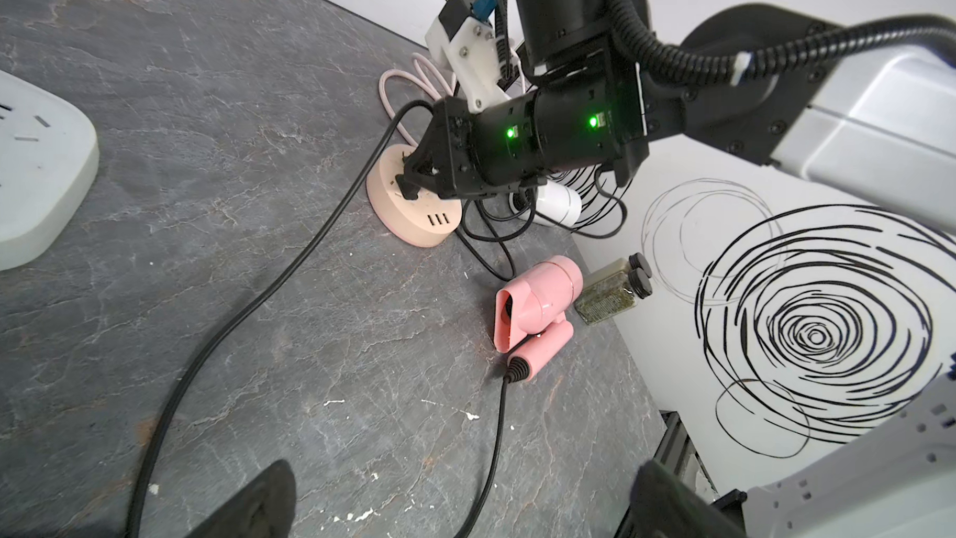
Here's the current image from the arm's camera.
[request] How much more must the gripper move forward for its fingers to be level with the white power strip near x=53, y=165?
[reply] Approx. 12.6cm
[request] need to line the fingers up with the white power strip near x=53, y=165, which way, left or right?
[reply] Left
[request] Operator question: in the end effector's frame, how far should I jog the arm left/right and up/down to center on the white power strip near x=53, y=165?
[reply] Left by 21.7cm / up by 5.2cm
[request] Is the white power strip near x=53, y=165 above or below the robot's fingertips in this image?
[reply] Above
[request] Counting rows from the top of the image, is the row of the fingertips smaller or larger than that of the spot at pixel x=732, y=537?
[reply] Smaller
